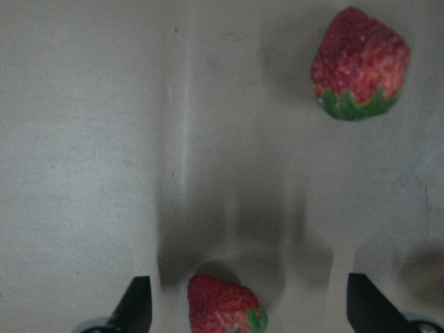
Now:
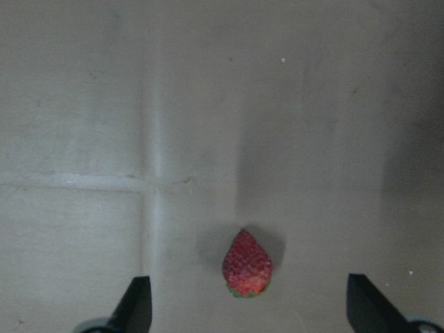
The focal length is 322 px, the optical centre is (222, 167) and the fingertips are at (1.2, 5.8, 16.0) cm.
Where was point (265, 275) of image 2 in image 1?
[404, 57]
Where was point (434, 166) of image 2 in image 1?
out of view
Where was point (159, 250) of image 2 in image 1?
[198, 54]
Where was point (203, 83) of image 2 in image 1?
out of view
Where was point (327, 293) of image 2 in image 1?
out of view
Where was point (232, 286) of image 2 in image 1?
[341, 85]
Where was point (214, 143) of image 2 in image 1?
out of view
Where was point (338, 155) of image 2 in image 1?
out of view
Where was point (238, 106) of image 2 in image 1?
out of view
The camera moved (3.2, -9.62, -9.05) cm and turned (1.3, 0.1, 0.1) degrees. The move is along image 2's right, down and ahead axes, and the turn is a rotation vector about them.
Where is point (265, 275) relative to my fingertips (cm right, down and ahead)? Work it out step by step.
In image 1: (404, 57)
Lens distortion: small
With the camera's turn undone = (404, 57) rotated by (-1.3, -0.1, -0.1) degrees = (402, 65)
Parallax in y = 65 − 275 = -210 px
Pixels from centre = 65 − 167 = -102 px
Depth = (focal length × move down − pixels from centre × move ahead) ÷ parallax = (322 × (-9.62) − (-102) × (-9.05)) ÷ (-210) = (-3097.64 − 923.1) ÷ (-210) = -4020.74 ÷ (-210) = 19.1 cm
Right of the camera = (x − centre x) × depth ÷ focal length = (265 − 222) × 19.1 ÷ 322 = 2.6 cm
Down from the camera = (y − centre y) × depth ÷ focal length = (275 − 167) × 19.1 ÷ 322 = 6.4 cm
From the fingertips = (right, down, depth) − fingertips = (2.6, 6.4, 19.1) − (1.2, 5.8, 16.0) = (1.4, 0.6, 3.1) cm
If I closed now, would that point be between the fingertips? no
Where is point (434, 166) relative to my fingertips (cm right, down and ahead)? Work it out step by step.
In image 1: out of view, so can't triangulate
Depth ≈ 20.2 cm
Right of the camera = (x − centre x) × depth ÷ focal length = (434 − 222) × 20.2 ÷ 322 = 13.3 cm
Down from the camera = (y − centre y) × depth ÷ focal length = (166 − 167) × 20.2 ÷ 322 = -0.1 cm
From the fingertips = (right, down, depth) − fingertips = (13.3, -0.1, 20.2) − (1.2, 5.8, 16.0) = (12.1, -5.9, 4.2) cm
If I closed now, would that point be between the fingertips? no
